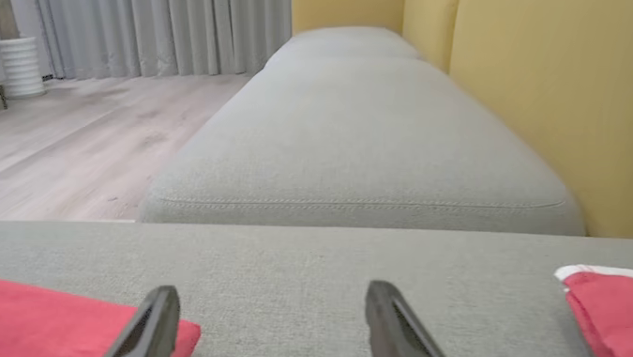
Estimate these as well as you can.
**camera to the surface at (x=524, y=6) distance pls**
92.5 centimeters

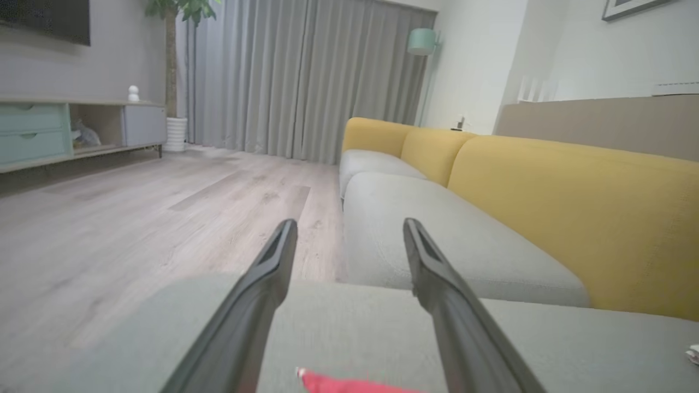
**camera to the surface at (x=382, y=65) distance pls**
333.3 centimeters

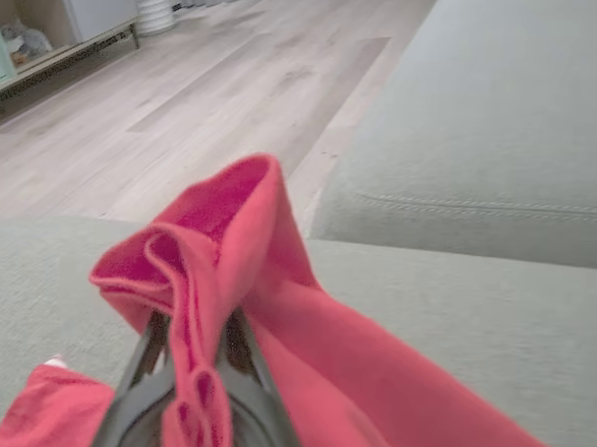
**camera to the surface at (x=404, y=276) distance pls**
32.5 centimeters

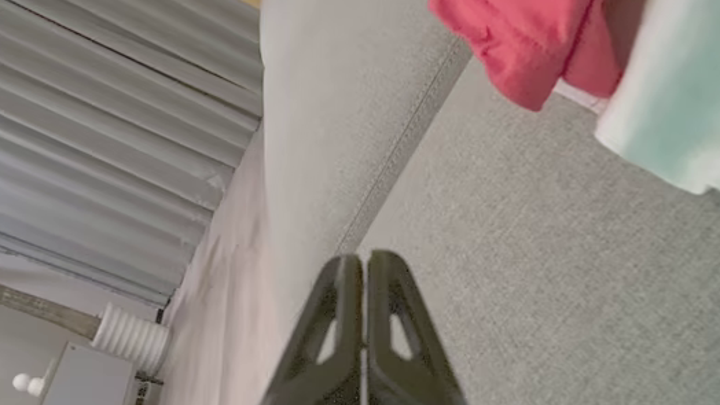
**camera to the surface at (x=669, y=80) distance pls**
16.9 centimeters

